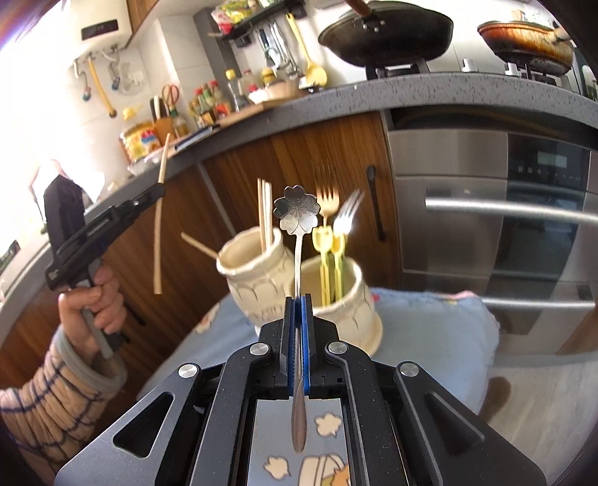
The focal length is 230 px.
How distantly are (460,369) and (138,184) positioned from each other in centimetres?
64.5

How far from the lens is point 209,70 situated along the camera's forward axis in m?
0.809

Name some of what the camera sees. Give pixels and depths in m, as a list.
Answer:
- blue patterned cloth (429, 321): 0.258 m
- wooden cabinet fronts (325, 157): 0.393 m

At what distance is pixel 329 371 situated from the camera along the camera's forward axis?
72 millimetres

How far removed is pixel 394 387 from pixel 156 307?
1.912 ft

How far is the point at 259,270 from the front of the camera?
23.1 centimetres

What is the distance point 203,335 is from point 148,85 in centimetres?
121.4

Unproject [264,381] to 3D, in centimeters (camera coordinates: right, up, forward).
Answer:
(-1.2, -4.6, 6.9)

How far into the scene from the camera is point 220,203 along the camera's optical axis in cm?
62.7

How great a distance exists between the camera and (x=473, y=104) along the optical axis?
192 mm

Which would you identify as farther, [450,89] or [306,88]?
[306,88]

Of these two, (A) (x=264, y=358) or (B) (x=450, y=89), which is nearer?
(A) (x=264, y=358)

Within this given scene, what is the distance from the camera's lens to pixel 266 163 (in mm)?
463

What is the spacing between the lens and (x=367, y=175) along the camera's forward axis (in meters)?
0.360

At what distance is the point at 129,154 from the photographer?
0.722 m

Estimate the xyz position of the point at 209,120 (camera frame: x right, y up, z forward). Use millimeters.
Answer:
(-356, 499, 759)

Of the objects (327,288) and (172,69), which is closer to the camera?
(327,288)

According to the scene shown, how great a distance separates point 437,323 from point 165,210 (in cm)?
60.0
